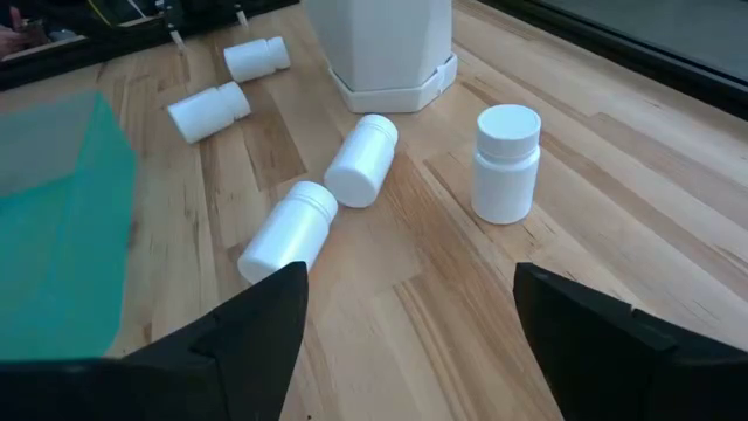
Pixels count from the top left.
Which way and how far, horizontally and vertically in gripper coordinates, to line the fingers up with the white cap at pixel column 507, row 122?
Shift 2.5 inches right and 1.1 inches up.
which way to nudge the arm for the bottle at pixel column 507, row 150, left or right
I'm going with right.
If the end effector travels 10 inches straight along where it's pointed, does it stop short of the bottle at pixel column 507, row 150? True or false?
false
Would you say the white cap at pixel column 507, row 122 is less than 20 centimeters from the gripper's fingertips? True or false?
true
